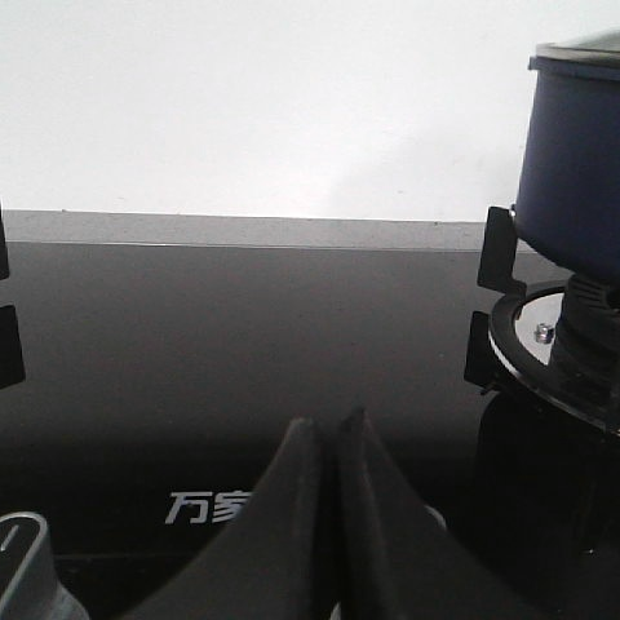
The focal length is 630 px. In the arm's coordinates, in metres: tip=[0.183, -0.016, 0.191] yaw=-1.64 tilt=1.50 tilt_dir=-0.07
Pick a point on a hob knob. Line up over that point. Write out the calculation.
Hob knob: pixel (1, 568)
Going straight down, the gripper lands: below the picture
Offset right in the picture ≈ -0.073 m
Offset up in the picture ≈ 0.017 m
Picture right, in the arm's axes = (cos(yaw), sin(yaw)) = (cos(-1.64), sin(-1.64)) = (-0.069, -0.998)
Picture up, in the arm's axes = (-sin(yaw), cos(yaw)) = (0.998, -0.069)
Move = offset right × picture right + offset up × picture up = -0.073 × (-0.069, -0.998) + 0.017 × (0.998, -0.069) = (0.022, 0.072) m
Target = tip + move = (0.183, -0.016) + (0.022, 0.072) = (0.205, 0.056) m
Distance to move = √(0.022² + 0.072²) = 0.075 m
Lined up to begin with (within 0.02 m)? 0.075 ≥ 0.02, so no
